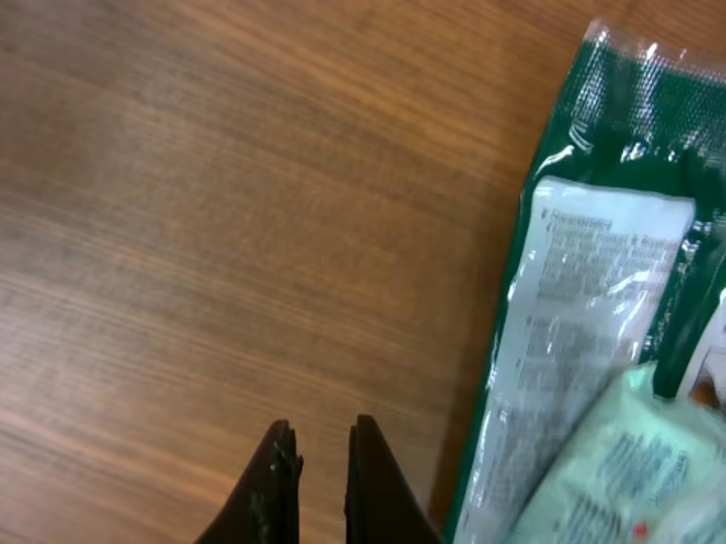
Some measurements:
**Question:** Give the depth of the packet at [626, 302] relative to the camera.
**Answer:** Looks like 0.172 meters.

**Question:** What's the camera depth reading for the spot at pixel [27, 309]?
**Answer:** Roughly 0.159 meters from the viewpoint.

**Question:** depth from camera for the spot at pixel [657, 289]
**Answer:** About 0.173 meters from the camera.

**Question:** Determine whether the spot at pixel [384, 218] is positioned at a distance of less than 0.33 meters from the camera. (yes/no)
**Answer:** Yes.

